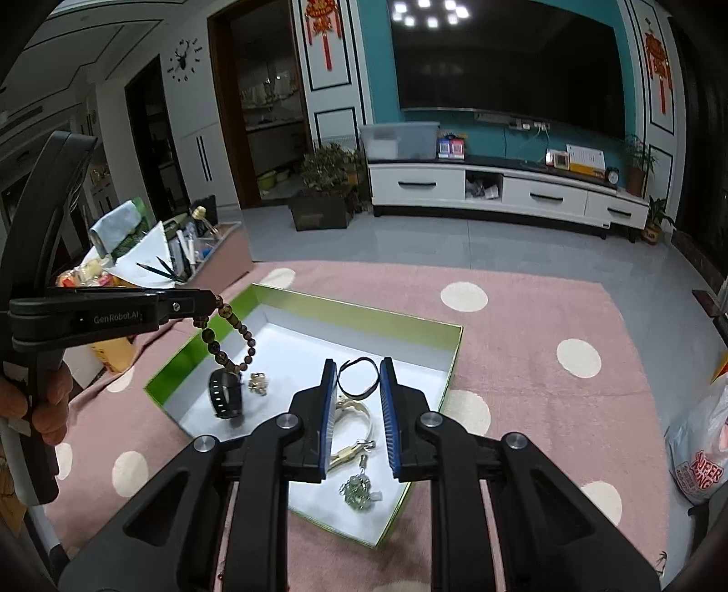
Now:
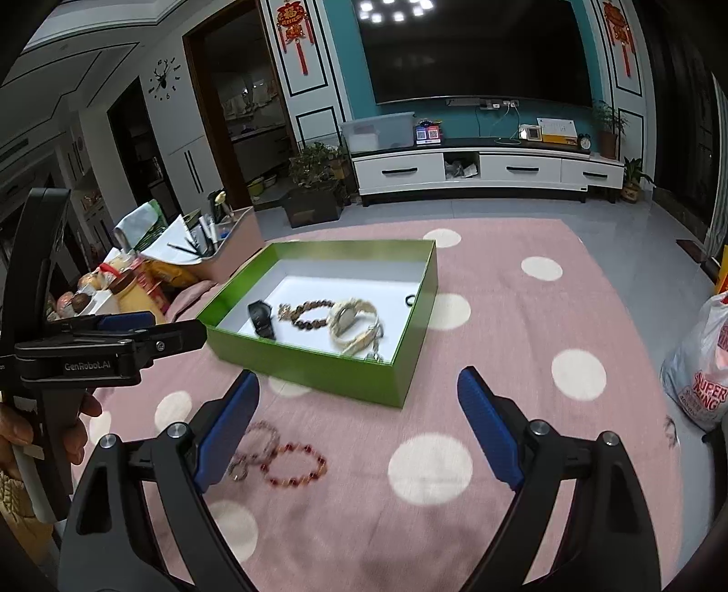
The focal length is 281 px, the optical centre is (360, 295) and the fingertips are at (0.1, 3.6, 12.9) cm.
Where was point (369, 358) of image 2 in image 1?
[354, 483]
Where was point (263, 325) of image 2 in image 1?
[224, 407]
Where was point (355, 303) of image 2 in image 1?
[344, 402]
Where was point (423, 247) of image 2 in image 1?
[445, 331]
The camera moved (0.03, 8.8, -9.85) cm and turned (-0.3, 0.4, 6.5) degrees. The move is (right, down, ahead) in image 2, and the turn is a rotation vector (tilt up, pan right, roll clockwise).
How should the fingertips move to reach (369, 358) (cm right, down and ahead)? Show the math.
Match in image 1: (354, 483)
Lens distortion: too large to triangulate
Depth ≈ 30.4 cm
Right of the camera = (x - centre x) * depth / focal length = (369 - 360) * 30.4 / 281 = 1.0 cm
Down from the camera = (y - centre y) * depth / focal length = (358 - 295) * 30.4 / 281 = 6.8 cm
Offset = (right, down, depth) - fingertips = (1.0, 6.8, 30.4) - (0.1, 3.6, 12.9) = (0.9, 3.2, 17.5) cm
Between the fingers? no
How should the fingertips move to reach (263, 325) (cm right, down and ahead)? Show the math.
Match in image 1: (224, 407)
Lens distortion: too large to triangulate
Depth ≈ 34.1 cm
Right of the camera ≈ -12.3 cm
Down from the camera ≈ 3.8 cm
Offset = (right, down, depth) - fingertips = (-12.3, 3.8, 34.1) - (0.1, 3.6, 12.9) = (-12.4, 0.2, 21.2) cm
Between the fingers? no
